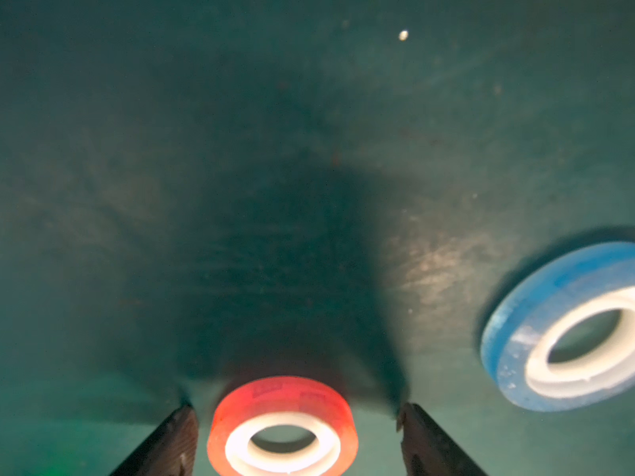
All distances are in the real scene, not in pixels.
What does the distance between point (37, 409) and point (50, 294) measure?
5.1cm

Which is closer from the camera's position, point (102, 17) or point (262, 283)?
point (102, 17)

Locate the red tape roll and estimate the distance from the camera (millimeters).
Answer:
[282, 395], 81 millimeters

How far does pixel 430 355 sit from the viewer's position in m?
0.085

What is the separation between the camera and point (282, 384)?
82 millimetres

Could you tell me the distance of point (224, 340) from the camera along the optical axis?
7.5cm

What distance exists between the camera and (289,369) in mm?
81

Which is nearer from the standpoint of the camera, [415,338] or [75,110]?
[75,110]

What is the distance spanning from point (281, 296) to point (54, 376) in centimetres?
7.6

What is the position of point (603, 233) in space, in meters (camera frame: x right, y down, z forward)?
(0.071, -0.001, 0.071)

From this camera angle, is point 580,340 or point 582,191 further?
point 580,340

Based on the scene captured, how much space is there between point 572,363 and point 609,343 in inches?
0.44

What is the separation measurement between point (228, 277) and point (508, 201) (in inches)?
2.70

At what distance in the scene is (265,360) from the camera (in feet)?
0.259

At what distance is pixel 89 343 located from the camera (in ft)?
0.233

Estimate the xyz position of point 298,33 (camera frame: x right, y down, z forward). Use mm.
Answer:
(-4, -33, 48)

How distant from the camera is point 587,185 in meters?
0.066

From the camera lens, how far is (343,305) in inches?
2.89
